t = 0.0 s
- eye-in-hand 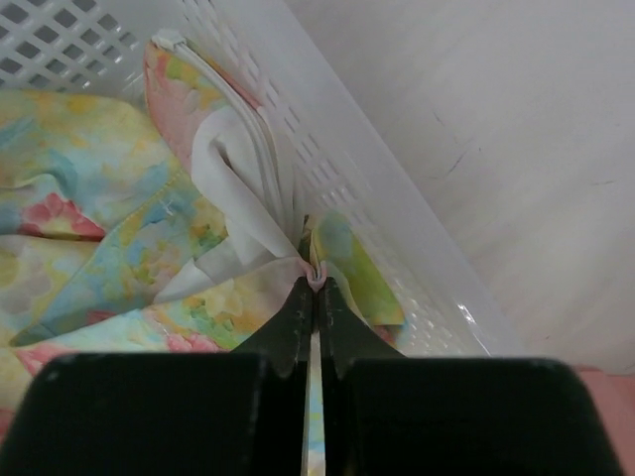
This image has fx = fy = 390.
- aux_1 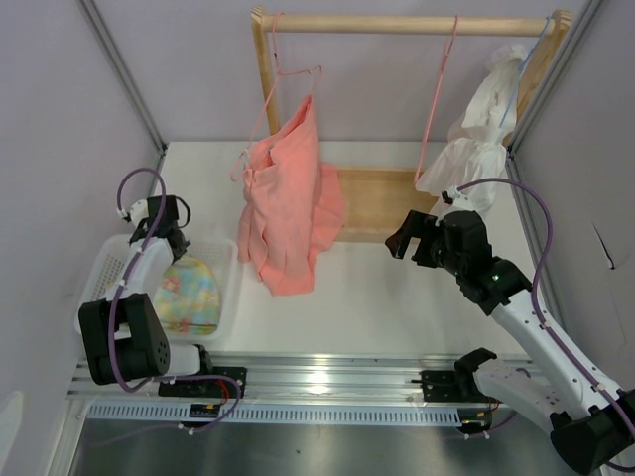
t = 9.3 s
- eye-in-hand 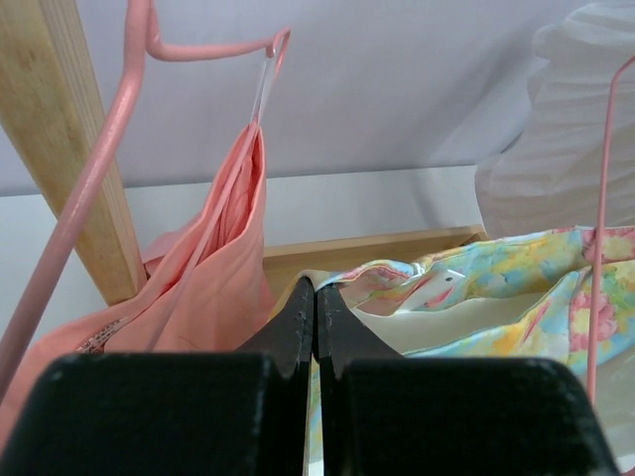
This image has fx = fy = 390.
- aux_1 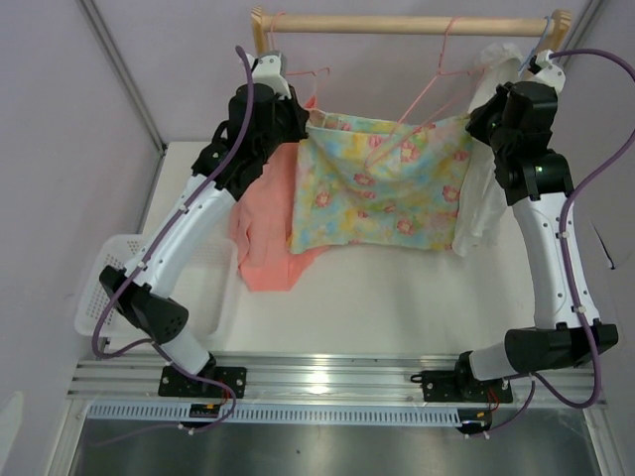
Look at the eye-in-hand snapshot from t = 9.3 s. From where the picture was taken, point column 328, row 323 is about 0.10 metres away.
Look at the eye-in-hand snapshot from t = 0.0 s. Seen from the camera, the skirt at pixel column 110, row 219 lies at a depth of 0.20 metres.
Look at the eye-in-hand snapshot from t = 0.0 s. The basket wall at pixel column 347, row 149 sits 0.11 metres from the camera.
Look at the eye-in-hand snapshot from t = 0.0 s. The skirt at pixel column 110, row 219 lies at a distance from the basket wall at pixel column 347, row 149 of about 0.15 metres.
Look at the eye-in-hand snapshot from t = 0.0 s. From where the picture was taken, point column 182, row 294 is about 0.17 metres away.
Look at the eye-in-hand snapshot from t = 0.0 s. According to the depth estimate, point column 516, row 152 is 0.22 metres from the camera.
